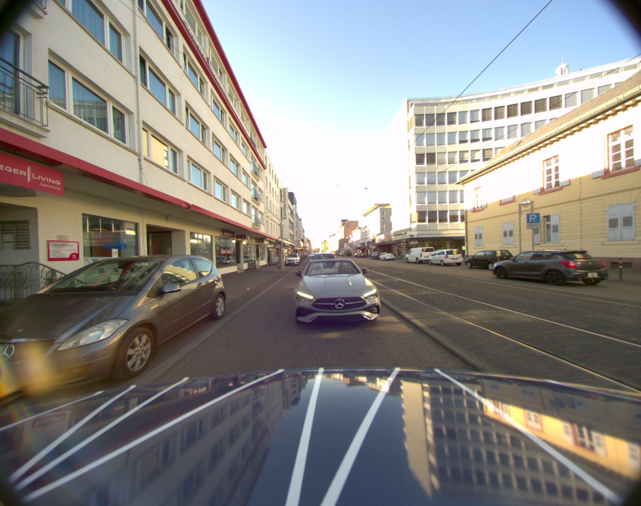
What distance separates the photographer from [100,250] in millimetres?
6911

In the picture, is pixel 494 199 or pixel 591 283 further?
pixel 494 199

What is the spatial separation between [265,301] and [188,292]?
4.14m

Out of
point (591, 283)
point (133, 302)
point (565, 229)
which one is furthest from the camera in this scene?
point (565, 229)

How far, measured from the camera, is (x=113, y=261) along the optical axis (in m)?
7.26

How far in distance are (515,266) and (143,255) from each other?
632 inches

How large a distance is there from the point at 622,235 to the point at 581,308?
38.8 feet

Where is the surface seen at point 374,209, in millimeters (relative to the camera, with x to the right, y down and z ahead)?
(15968, -13748, 67645)

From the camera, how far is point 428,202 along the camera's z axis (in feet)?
122

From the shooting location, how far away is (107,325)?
272 cm

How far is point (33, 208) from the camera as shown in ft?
17.0

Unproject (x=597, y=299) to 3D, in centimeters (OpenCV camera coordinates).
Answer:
(854, 137, 698)

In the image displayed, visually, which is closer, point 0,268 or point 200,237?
point 0,268

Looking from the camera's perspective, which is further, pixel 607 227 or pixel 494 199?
pixel 494 199

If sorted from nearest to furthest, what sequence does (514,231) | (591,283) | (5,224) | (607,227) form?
(5,224), (591,283), (607,227), (514,231)

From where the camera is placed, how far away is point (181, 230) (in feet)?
35.9

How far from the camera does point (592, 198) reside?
527 inches

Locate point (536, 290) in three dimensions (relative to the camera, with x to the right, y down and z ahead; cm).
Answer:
(790, 130, 827)

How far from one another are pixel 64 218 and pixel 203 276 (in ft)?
14.3

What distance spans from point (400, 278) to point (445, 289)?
4.05 metres

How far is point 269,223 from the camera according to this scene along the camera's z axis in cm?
3190

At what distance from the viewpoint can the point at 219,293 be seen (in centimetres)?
554

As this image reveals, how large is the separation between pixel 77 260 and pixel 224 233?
9715 millimetres
